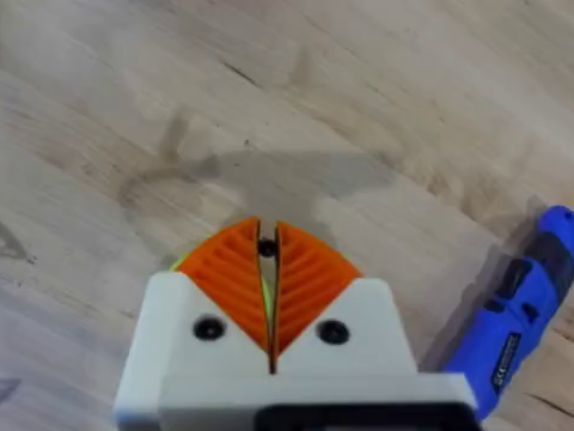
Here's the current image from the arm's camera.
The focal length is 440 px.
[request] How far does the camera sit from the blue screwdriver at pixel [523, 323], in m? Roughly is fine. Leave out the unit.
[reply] 0.38
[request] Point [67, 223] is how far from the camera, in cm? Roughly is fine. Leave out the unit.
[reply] 33
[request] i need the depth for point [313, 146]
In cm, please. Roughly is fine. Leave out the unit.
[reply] 36
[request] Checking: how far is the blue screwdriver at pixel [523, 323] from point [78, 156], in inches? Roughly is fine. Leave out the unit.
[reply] 15
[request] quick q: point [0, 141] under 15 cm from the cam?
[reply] No.
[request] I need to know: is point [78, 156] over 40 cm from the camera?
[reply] No.
